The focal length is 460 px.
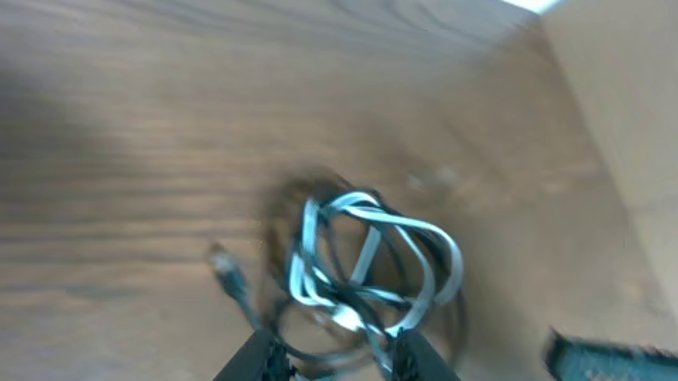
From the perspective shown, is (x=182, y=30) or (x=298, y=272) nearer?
(x=298, y=272)

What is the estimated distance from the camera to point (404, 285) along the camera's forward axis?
40.4 centimetres

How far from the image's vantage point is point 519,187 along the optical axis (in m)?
0.596

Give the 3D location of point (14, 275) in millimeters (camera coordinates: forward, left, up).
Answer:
(237, 168, -44)

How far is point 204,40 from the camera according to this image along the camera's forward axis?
371 mm

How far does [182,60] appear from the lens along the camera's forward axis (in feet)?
1.148

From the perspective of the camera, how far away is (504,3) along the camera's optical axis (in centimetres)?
81.4

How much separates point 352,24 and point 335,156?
177 millimetres

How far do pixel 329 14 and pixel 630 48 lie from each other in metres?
0.588

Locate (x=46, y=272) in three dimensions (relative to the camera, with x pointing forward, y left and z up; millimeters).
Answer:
(246, 157, -44)

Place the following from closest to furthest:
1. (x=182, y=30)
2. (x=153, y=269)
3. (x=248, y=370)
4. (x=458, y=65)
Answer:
(x=248, y=370), (x=153, y=269), (x=182, y=30), (x=458, y=65)

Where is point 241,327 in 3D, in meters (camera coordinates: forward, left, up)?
(0.301, 0.064, -0.090)

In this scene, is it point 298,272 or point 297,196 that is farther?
point 297,196

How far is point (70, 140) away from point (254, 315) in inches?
6.25

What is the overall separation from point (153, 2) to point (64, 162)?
0.153 metres

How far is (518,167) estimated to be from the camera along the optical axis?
2.012 ft

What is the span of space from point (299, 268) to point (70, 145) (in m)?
0.165

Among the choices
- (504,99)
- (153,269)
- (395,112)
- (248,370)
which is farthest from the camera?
(504,99)

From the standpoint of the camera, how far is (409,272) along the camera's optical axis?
0.414 meters

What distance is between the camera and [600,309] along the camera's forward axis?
0.608 meters

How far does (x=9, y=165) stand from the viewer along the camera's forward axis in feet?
0.834

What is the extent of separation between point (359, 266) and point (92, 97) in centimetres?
23.0

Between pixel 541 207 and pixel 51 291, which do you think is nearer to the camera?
pixel 51 291
